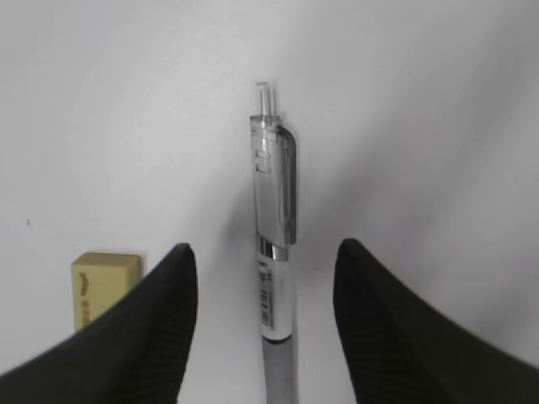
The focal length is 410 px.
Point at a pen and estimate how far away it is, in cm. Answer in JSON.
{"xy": [272, 142], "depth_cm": 14.6}
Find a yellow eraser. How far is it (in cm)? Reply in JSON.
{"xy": [104, 277], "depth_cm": 15.1}
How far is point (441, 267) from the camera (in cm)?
15.7
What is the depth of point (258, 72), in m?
0.14
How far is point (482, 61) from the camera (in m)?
0.14
